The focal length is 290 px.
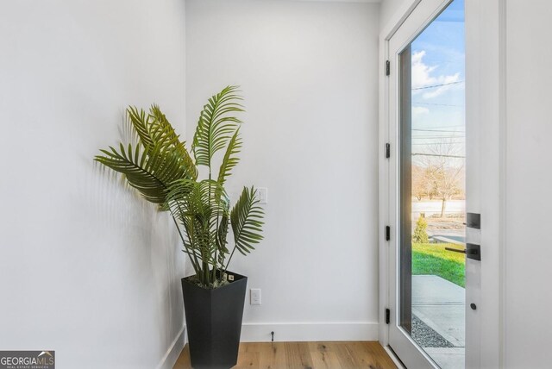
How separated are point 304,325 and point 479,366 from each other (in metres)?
1.21

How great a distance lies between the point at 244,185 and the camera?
219cm

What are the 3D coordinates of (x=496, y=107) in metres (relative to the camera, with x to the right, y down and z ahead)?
(0.82, -0.29, 1.10)

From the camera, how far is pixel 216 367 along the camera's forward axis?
67.4 inches

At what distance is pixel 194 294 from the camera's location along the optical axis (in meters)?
1.67

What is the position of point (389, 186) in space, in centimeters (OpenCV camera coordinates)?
(81, 2, 209)

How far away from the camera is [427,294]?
1.64m

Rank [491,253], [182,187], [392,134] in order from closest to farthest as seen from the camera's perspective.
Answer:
[491,253], [182,187], [392,134]

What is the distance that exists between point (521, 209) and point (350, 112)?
4.58 feet

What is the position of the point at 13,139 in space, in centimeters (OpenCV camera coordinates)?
(-67, -11, 75)

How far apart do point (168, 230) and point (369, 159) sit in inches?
59.7

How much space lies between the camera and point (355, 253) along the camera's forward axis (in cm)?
223

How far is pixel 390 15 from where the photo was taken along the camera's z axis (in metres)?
2.02

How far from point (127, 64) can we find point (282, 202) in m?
1.33

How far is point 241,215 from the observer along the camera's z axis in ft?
5.86

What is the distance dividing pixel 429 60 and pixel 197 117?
1554 mm

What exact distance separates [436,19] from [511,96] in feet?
2.41

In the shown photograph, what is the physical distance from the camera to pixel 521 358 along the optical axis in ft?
3.29

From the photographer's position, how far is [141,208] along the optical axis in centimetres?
148

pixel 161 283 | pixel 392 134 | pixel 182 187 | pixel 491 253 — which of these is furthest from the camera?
pixel 392 134

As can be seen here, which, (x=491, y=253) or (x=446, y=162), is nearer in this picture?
(x=491, y=253)

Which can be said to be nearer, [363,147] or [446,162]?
[446,162]
